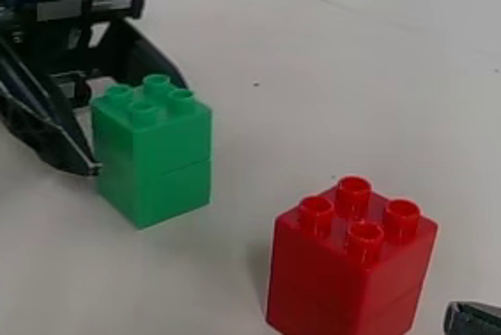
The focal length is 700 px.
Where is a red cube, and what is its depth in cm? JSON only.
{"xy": [353, 249], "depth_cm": 17.4}
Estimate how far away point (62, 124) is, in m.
0.25
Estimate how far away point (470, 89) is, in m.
0.34
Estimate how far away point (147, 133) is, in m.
0.23
